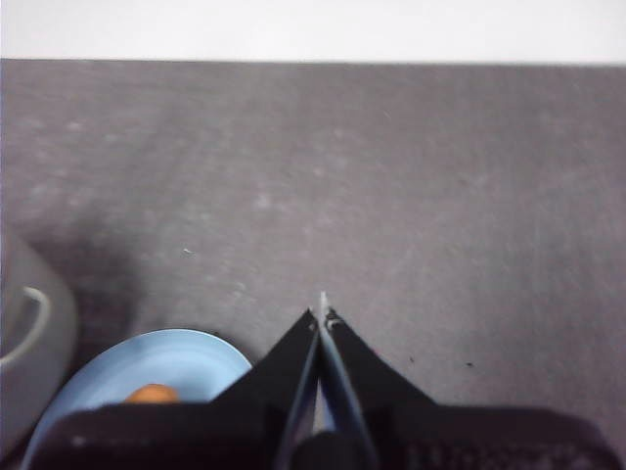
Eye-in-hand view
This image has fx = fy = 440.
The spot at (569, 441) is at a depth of 5.3cm.
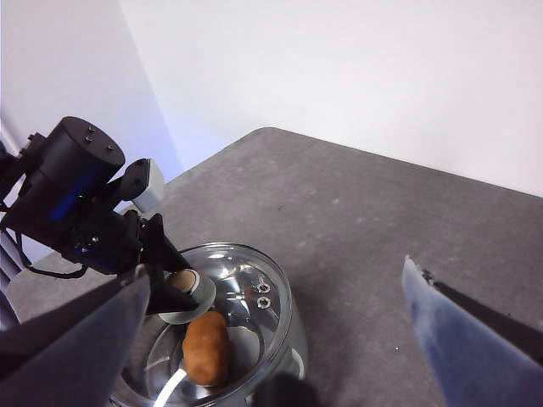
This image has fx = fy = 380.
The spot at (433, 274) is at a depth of 61.5cm.
